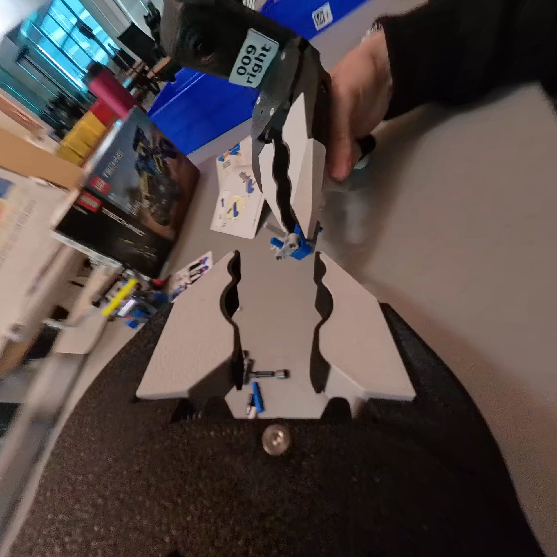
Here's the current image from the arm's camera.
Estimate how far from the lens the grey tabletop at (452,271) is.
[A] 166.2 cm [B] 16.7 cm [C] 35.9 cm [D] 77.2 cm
B

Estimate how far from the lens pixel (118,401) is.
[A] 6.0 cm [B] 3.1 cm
A

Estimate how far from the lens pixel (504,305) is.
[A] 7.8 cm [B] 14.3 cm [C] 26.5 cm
B

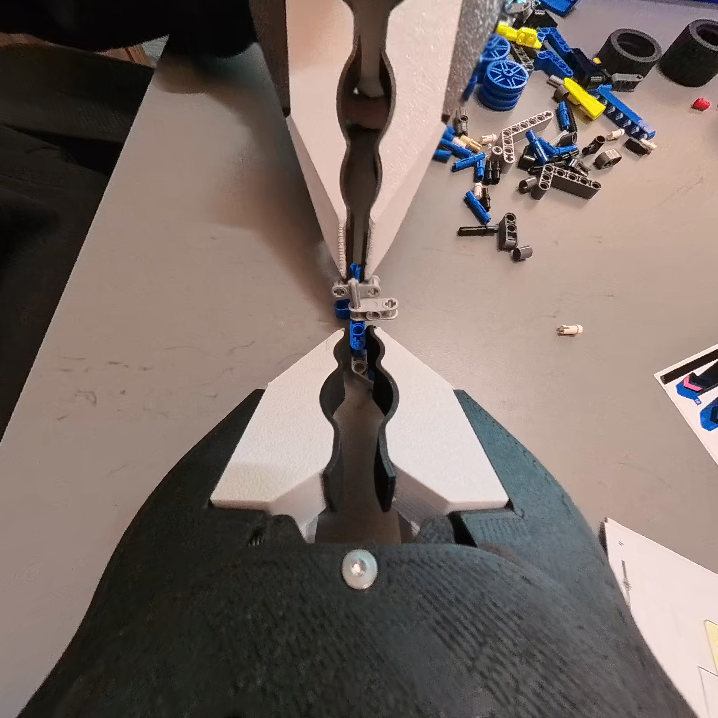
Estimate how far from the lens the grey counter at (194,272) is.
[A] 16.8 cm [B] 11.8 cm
A

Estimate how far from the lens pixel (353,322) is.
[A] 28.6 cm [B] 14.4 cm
B

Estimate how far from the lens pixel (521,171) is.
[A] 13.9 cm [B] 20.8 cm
B

